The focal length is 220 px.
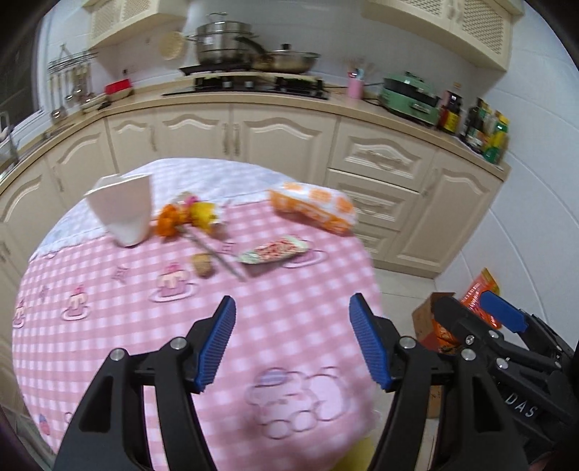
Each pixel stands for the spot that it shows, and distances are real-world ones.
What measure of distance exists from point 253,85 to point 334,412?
100.4cm

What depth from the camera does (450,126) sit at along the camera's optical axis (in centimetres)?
77.8

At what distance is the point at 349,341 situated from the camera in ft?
0.630

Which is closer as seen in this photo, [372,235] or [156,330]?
[156,330]

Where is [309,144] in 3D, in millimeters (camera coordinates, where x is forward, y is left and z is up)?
(782, -69, 367)

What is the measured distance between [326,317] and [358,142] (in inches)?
28.37

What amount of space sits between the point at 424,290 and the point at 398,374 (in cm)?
132.1

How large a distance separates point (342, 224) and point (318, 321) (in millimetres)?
133

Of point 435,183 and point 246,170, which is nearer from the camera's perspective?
point 246,170

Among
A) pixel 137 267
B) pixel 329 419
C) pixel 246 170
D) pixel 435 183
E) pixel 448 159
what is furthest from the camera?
pixel 435 183

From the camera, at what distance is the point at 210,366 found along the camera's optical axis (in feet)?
0.239

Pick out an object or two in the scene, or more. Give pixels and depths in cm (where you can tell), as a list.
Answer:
- brown scrap (202,263): 22.1 cm
- flat snack wrapper (273,249): 24.9 cm
- pink checked tablecloth (108,344)

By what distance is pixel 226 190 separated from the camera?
1.127 feet

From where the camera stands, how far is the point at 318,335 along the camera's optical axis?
0.639 ft

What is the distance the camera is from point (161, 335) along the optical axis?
0.173 metres

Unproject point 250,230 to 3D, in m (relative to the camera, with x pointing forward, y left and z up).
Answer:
(0.286, 0.053, 0.015)

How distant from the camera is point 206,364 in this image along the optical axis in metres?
0.070

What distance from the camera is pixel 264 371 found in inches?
6.54
